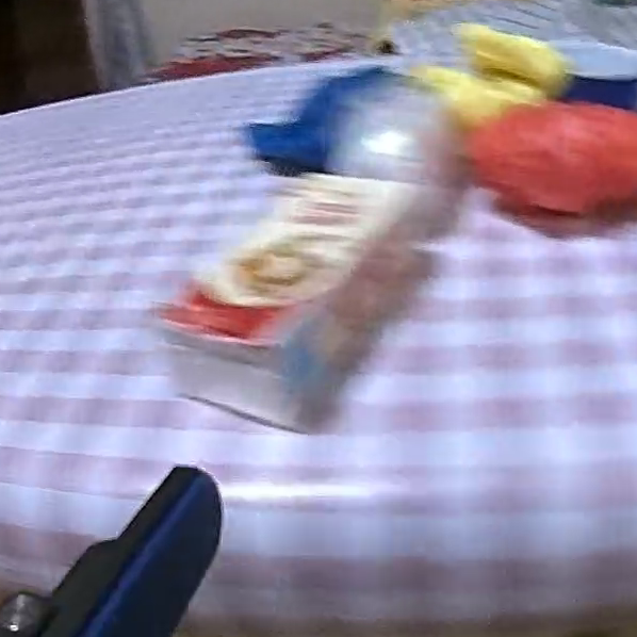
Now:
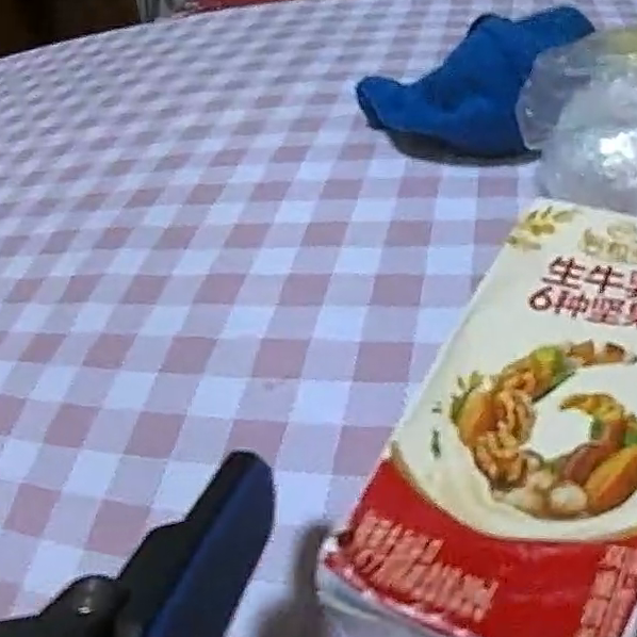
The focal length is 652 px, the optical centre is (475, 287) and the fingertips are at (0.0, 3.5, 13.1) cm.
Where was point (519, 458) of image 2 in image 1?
[261, 277]
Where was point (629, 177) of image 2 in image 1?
[382, 162]
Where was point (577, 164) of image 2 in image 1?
[350, 157]
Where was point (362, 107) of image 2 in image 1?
[250, 144]
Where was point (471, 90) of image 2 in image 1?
[314, 123]
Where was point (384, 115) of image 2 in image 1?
[259, 147]
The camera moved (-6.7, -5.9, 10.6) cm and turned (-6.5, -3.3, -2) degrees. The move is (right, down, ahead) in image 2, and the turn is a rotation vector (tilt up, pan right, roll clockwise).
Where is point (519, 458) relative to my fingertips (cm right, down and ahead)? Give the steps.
Match in image 1: (261, 277)
Lens distortion: small
With the camera's turn undone = (261, 277) rotated by (6.5, 3.3, 2) degrees = (302, 197)
Disparity in y = 197 − 458 = -261 px
Pixels from centre = 197 − 287 = -90 px
Depth = (focal length × move down − pixels from centre × move ahead) / disparity = (652 × (-5.9) − (-90) × 10.6) / (-261) = (-3846.8 − (-954)) / (-261) = -2892.8 / (-261) = 11.1 cm
Right of the camera = (x − centre x) × depth / focal length = (519 − 475) × 11.1 / 652 = 0.7 cm
Down from the camera = (y − centre y) × depth / focal length = (458 − 287) × 11.1 / 652 = 2.9 cm
From the fingertips = (right, down, depth) − fingertips = (0.7, 2.9, 11.1) − (0.0, 3.5, 13.1) = (0.7, -0.6, -2.0) cm
Between the fingers? yes
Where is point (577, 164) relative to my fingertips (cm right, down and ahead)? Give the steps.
Match in image 1: (350, 157)
Lens distortion: small
With the camera's turn undone = (350, 157) rotated by (6.5, 3.3, 2) degrees = (391, 76)
Disparity in x = 391 − 577 = -186 px
Pixels from centre = 391 − 475 = -84 px
Depth = (focal length × move right − pixels from centre × move ahead) / disparity = (652 × (-6.7) − (-84) × 10.6) / (-186) = (-4368.4 − (-890.4)) / (-186) = -3478 / (-186) = 18.7 cm
Right of the camera = (x − centre x) × depth / focal length = (577 − 475) × 18.7 / 652 = 2.9 cm
Down from the camera = (y − centre y) × depth / focal length = (164 − 287) × 18.7 / 652 = -3.5 cm
From the fingertips = (right, down, depth) − fingertips = (2.9, -3.5, 18.7) − (0.0, 3.5, 13.1) = (2.9, -7.0, 5.6) cm
Between the fingers? no
